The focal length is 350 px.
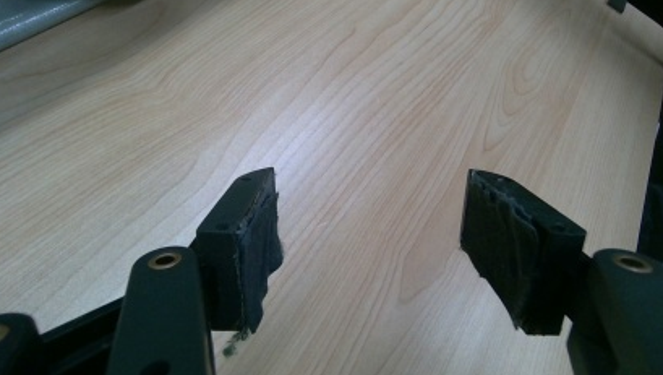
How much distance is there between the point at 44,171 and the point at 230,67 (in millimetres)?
110

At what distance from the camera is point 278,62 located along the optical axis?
8.97 inches

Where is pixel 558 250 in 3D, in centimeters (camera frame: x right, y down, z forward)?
(4.6, 1.3, 7.0)

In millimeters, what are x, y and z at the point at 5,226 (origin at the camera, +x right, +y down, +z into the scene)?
(-137, 16, 149)

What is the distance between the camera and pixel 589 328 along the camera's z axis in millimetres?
66

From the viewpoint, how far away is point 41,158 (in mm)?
164

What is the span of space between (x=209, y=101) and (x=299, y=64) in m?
0.065

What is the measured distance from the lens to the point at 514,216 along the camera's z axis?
0.080 metres

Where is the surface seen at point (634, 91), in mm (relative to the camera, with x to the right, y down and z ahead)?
(291, -92, 333)

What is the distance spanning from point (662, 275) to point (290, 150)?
0.547ft

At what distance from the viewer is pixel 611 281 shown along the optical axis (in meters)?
0.061

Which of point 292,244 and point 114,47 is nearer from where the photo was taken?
point 292,244

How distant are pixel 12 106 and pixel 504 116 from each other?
0.301 m

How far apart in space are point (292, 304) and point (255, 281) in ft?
0.295

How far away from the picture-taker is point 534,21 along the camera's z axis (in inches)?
13.27

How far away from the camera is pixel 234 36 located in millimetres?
228

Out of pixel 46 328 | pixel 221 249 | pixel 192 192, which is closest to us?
pixel 221 249

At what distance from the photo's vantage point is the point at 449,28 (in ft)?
0.966

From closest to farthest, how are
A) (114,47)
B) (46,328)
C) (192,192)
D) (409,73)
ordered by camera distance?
(46,328), (192,192), (114,47), (409,73)

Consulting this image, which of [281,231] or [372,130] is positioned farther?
[372,130]

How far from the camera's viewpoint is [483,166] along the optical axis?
237 mm

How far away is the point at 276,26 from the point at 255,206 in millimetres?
195

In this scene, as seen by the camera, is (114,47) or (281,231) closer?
(281,231)
